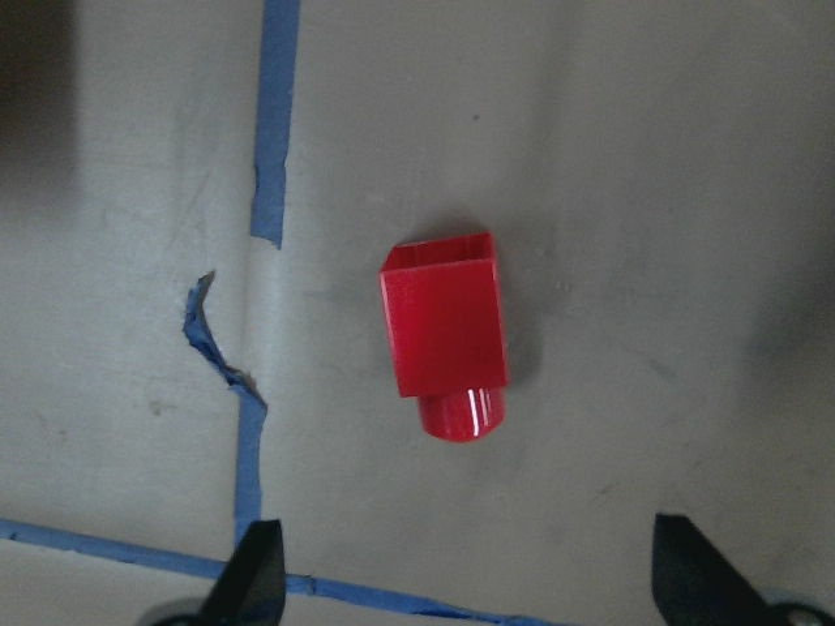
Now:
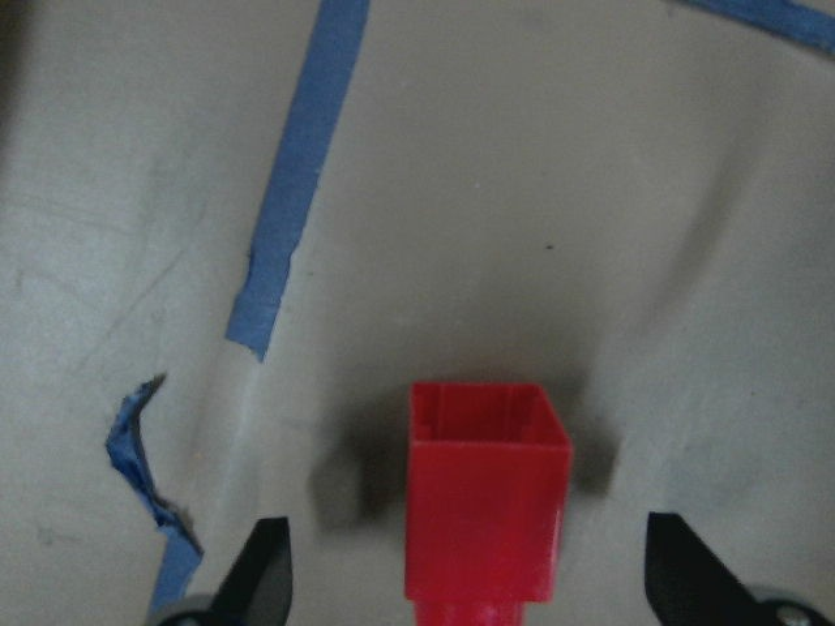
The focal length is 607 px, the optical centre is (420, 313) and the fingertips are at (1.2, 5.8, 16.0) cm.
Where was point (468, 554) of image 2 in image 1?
[440, 353]
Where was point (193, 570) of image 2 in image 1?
[262, 420]
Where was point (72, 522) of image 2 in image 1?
[170, 394]
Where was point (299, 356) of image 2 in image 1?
[305, 240]
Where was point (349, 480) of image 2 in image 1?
[362, 332]
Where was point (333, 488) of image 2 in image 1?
[352, 340]
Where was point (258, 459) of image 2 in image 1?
[293, 326]
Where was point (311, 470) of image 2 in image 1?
[332, 328]
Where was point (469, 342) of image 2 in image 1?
[427, 206]
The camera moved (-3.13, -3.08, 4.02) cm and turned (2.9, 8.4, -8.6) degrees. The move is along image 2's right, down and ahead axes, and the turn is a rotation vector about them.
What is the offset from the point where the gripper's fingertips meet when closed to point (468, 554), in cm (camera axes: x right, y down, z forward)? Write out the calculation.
Match in image 1: (440, 353)
Lens distortion: small
Without the rotation = (440, 353) rotated by (-2.9, -8.4, 8.6) degrees = (342, 380)
Shift in y = 380 - 554 = -174 px
Pixels from centre = 380 - 313 = 67 px
Depth = (focal length * move down - pixels from centre * move ahead) / shift = (607 * (-3.08) - 67 * 4.02) / (-174) = (-1869.56 - 269.34) / (-174) = -2138.9 / (-174) = 12.3 cm
Right of the camera = (x - centre x) * depth / focal length = (468 - 420) * 12.3 / 607 = 1.0 cm
Down from the camera = (y - centre y) * depth / focal length = (554 - 313) * 12.3 / 607 = 4.9 cm
From the fingertips = (right, down, depth) - fingertips = (1.0, 4.9, 12.3) - (1.2, 5.8, 16.0) = (-0.2, -0.9, -3.7) cm
Between the fingers? maybe
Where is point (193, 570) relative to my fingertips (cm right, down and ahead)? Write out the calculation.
Match in image 1: (262, 420)
Lens distortion: small
Without the rotation = (262, 420) rotated by (-2.9, -8.4, 8.6) degrees = (143, 425)
Shift in y = 425 - 570 = -145 px
Pixels from centre = 425 - 313 = 112 px
Depth = (focal length * move down - pixels from centre * move ahead) / shift = (607 * (-3.08) - 112 * 4.02) / (-145) = (-1869.56 - 450.24) / (-145) = -2319.8 / (-145) = 16.0 cm
Right of the camera = (x - centre x) * depth / focal length = (193 - 420) * 16.0 / 607 = -6.0 cm
Down from the camera = (y - centre y) * depth / focal length = (570 - 313) * 16.0 / 607 = 6.8 cm
From the fingertips = (right, down, depth) - fingertips = (-6.0, 6.8, 16.0) - (1.2, 5.8, 16.0) = (-7.2, 1.0, 0.0) cm
Between the fingers? no
